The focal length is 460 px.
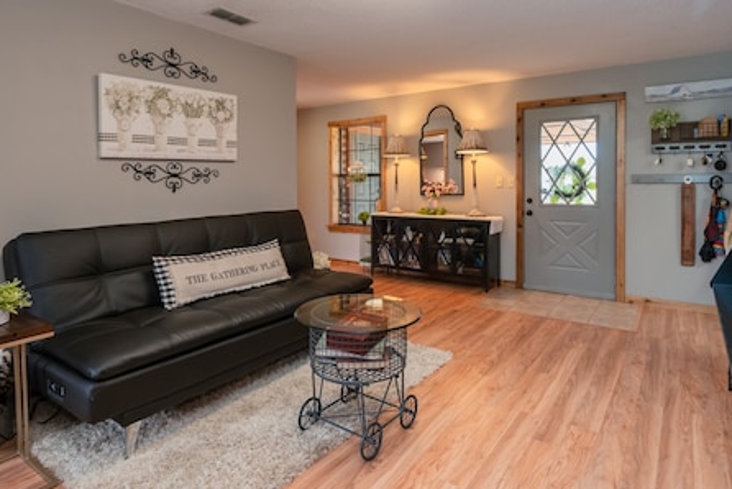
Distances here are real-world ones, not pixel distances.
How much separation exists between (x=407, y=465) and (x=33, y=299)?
1.98 metres

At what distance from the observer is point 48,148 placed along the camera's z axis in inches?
102

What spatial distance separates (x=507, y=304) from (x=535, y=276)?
76 centimetres

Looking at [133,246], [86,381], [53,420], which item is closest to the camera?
[86,381]

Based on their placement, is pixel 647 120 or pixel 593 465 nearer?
pixel 593 465

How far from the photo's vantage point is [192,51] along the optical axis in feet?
10.6

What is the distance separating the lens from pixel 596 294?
4761 millimetres

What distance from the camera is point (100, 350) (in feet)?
6.72

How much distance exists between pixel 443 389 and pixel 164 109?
8.36 ft

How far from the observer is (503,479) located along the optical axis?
193cm

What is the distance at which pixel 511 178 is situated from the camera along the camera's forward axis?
509 cm

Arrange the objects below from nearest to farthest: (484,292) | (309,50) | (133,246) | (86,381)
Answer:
(86,381) < (133,246) < (309,50) < (484,292)

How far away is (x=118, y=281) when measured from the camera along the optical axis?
2670mm

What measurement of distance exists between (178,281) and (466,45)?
111 inches

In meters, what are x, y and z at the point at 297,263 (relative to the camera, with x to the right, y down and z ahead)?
(-0.55, 0.14, 3.74)

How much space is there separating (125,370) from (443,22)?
2863mm

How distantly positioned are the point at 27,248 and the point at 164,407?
1102 mm

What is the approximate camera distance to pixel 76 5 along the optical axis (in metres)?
2.63

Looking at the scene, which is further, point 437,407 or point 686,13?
point 686,13

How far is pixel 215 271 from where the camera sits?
294 centimetres

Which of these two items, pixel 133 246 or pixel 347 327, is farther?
pixel 133 246

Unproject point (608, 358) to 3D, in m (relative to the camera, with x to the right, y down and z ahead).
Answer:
(1.64, 0.76, 3.19)

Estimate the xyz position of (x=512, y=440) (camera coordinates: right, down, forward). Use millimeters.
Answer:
(684, 909, 2215)
